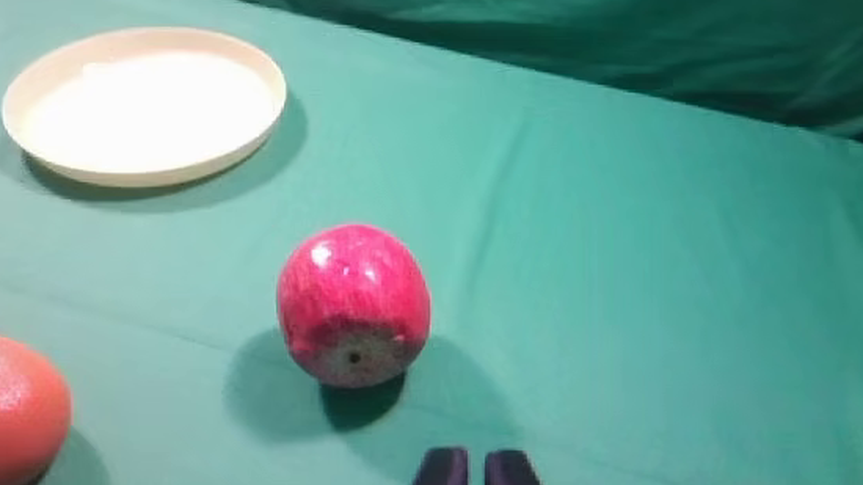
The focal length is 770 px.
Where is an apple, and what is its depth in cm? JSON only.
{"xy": [352, 306], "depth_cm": 35.9}
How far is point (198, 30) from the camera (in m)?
0.62
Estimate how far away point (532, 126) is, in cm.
59.6
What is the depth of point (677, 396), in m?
0.43
